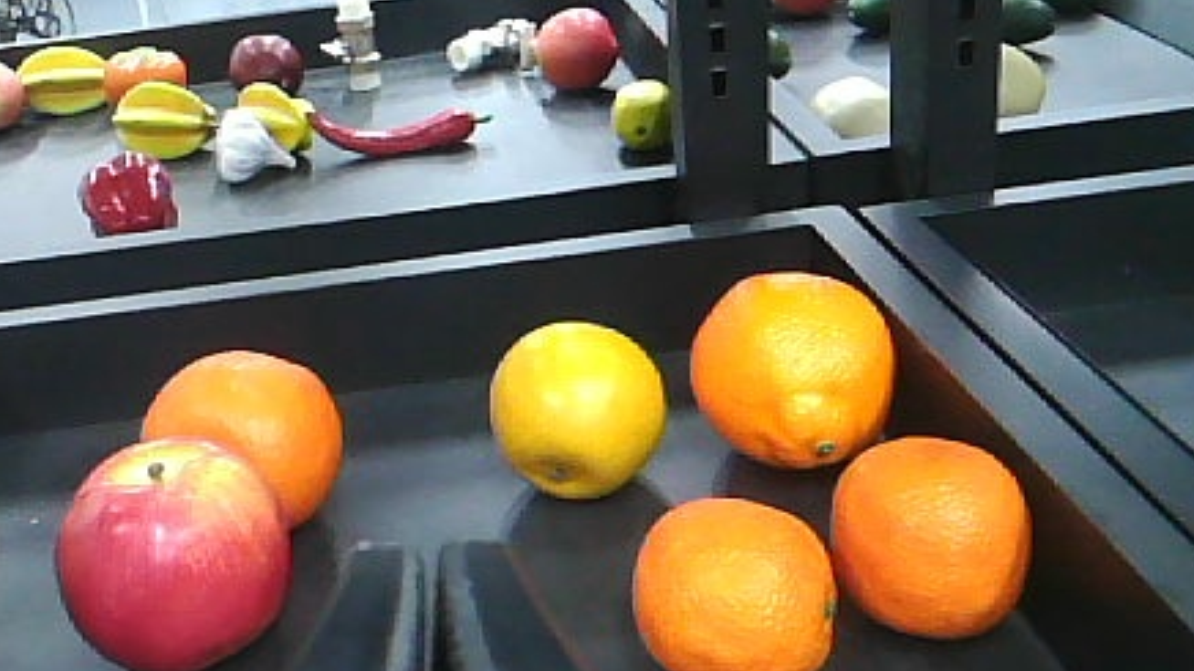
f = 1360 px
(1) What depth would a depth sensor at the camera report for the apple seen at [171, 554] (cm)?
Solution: About 52.9cm.
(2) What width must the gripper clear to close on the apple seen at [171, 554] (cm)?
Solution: About 9.1cm.
